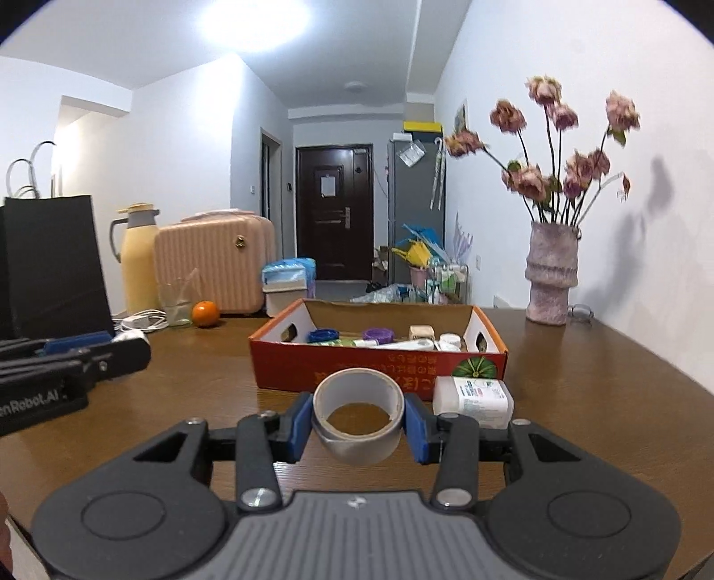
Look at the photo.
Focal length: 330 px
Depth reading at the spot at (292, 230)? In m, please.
4.76
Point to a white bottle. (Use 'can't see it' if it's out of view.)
(472, 400)
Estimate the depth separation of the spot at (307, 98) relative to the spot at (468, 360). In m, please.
3.33
